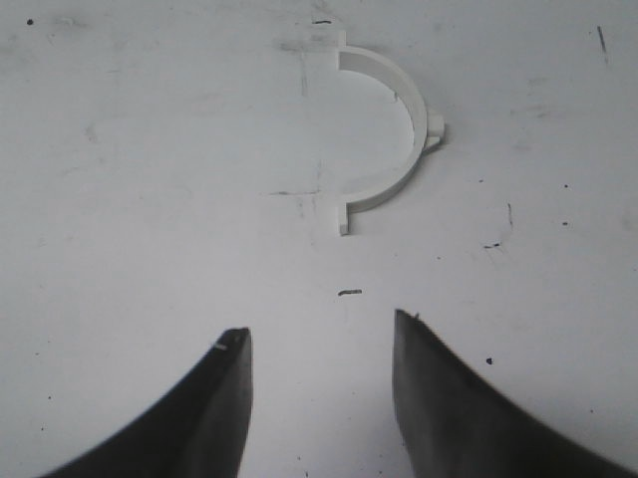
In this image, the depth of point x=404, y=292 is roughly 32 cm.
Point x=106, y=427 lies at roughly 30 cm from the camera.
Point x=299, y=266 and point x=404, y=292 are 7 cm apart.
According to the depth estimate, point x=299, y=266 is 33 cm from the camera.
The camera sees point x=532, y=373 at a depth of 30 cm.
